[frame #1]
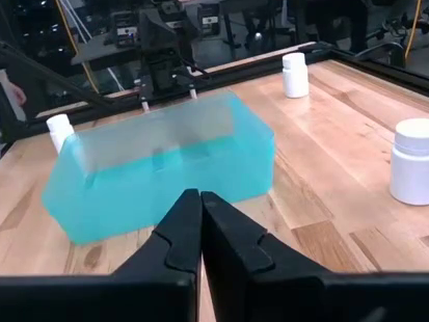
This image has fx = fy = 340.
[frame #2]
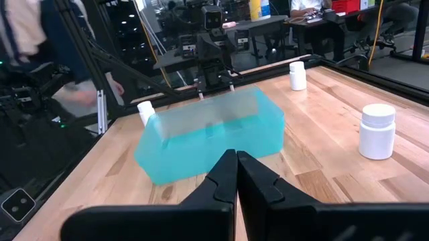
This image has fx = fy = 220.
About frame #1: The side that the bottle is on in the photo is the right.
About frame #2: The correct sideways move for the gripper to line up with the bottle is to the right.
